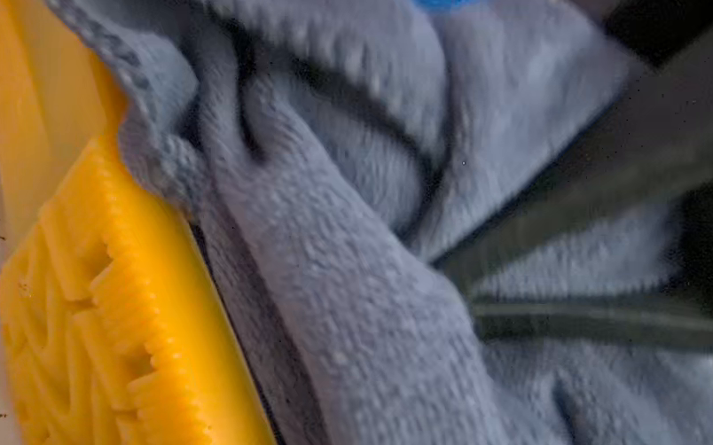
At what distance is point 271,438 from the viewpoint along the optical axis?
9.3 cm

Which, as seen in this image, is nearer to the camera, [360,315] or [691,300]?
[360,315]

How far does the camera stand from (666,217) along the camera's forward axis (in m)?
0.12

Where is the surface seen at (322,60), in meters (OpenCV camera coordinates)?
(-0.006, -0.023, 0.092)

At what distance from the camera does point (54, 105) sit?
0.11m

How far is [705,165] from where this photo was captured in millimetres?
99

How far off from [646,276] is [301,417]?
70mm

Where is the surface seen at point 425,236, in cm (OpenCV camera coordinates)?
(1.0, 0.2, 10.1)

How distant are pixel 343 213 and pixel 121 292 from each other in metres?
0.04

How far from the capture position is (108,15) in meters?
0.09

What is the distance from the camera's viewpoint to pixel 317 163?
0.298 feet

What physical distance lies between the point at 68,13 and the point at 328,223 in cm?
4.9

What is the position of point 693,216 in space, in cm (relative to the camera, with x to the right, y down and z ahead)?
(5.8, 0.0, 11.7)

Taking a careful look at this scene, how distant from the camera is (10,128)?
0.12m

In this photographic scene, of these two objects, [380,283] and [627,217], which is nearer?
[380,283]

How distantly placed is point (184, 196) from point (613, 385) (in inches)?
3.44

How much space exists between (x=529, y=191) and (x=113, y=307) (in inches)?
2.78

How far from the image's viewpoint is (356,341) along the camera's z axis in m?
0.09

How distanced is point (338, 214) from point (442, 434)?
0.03 metres

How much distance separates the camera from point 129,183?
0.09 meters

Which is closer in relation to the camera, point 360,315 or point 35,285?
point 360,315
